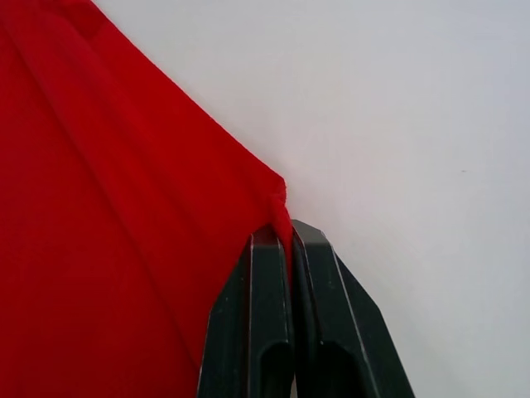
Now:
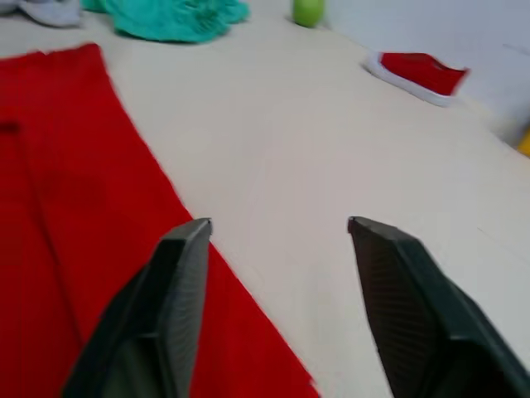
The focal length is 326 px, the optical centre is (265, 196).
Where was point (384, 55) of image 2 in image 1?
out of view
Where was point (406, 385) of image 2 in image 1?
on the gripper
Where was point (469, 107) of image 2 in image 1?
out of view
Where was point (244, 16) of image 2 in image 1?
out of view
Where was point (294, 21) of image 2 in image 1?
out of view
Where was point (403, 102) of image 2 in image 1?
out of view
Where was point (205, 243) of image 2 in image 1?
on the gripper
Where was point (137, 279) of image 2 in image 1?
on the gripper
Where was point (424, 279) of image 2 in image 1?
on the gripper
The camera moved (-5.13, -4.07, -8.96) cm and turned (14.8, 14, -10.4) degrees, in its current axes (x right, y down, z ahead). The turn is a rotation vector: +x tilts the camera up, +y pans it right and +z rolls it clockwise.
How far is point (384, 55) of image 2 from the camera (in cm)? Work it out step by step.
Same point in image 1: out of view, so can't triangulate
Depth ≈ 56.2 cm
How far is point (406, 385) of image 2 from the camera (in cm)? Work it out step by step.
Same point in image 1: it moves with the camera, so can't triangulate
Depth ≈ 6.7 cm
